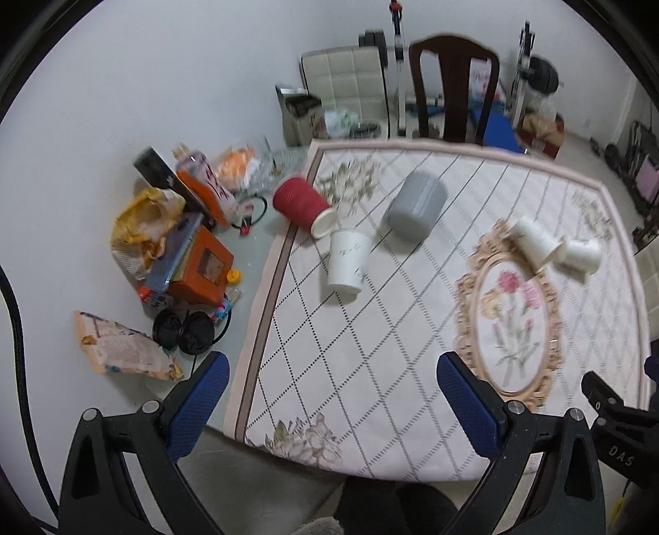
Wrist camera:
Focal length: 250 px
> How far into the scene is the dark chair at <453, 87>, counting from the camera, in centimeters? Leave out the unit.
77
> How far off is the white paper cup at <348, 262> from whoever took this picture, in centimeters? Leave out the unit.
37
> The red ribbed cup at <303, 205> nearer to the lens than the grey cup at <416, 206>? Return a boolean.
False
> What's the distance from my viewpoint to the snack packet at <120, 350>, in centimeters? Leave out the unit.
30
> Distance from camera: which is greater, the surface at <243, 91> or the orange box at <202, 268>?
surface at <243, 91>
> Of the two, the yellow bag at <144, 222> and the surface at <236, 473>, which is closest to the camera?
yellow bag at <144, 222>
